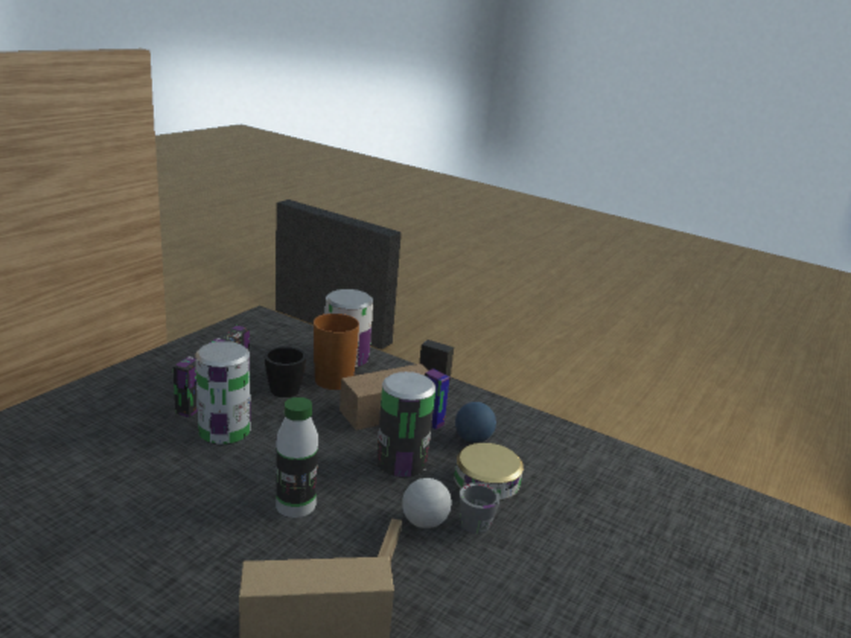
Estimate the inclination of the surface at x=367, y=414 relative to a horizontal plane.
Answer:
90 degrees
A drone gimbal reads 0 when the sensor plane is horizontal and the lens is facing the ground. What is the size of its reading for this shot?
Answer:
66 degrees
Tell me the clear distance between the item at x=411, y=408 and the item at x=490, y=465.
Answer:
3.8 cm
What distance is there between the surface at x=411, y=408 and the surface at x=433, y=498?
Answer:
11.8 cm
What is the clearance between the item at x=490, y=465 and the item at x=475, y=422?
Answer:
2.8 cm
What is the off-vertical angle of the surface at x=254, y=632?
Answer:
0 degrees
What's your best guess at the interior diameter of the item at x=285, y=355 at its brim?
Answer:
5.1 cm
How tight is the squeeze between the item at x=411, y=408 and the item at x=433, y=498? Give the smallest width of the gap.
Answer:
5.6 cm
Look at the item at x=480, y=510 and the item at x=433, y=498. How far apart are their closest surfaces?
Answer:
1.0 cm
